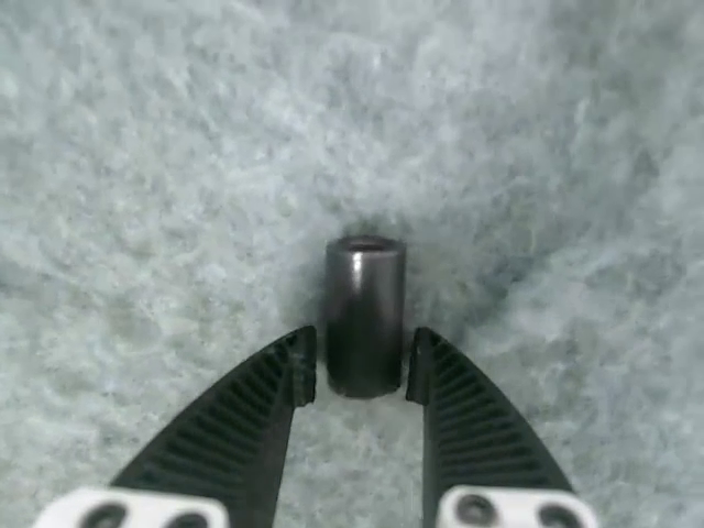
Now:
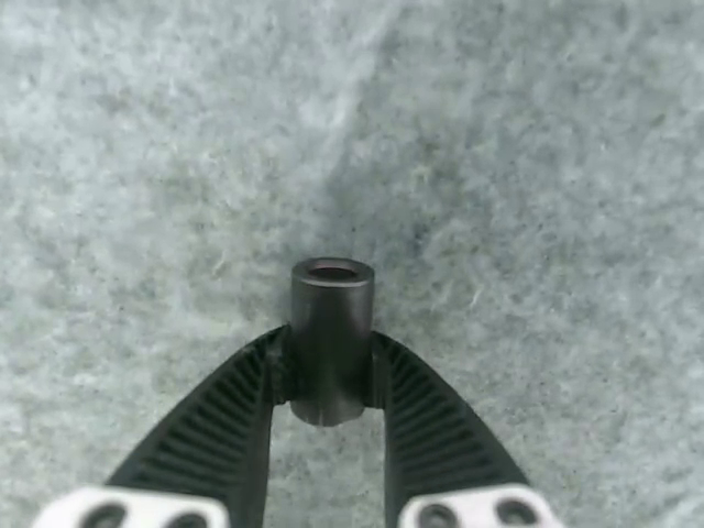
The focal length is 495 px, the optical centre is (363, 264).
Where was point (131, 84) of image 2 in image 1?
[356, 198]
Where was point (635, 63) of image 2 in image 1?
out of view
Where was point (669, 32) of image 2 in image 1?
out of view
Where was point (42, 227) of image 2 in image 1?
[209, 282]
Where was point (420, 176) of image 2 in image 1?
[555, 369]
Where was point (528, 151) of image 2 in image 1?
[646, 383]
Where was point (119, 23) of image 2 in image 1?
[373, 145]
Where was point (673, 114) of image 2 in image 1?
out of view
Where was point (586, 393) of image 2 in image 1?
out of view
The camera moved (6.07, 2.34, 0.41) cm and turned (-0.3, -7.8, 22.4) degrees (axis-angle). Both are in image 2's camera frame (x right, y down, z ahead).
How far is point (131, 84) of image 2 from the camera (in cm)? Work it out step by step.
Match in image 1: (356, 198)
Lens distortion: small
Without the rotation = (356, 198) rotated by (0.3, 7.8, -22.4) degrees = (397, 190)
Parallax in x = 397 - 131 = 266 px
Pixels from centre = 397 - 363 = 34 px
Depth = (focal length · move right - pixels from centre · move ahead) / parallax = (495 · 6.07 - 34 · 0.41) / 266 = (3004.65 - 13.94) / 266 = 2990.71 / 266 = 11.2 cm
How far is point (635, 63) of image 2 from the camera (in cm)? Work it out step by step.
Match in image 1: out of view, so can't triangulate
Estimated depth ≈ 11.5 cm
